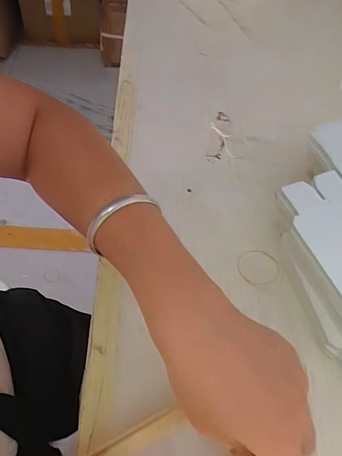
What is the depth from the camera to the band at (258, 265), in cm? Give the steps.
Opposite edges: (237, 267), (279, 267)
Real size across the view ≈ 3.7 cm
Size in pixels = 279 - 237 = 42 px
Focal length ≈ 380 px
Depth = focal length * real size / size in pixels = 380 * 3.7 / 42 = 33.5 cm
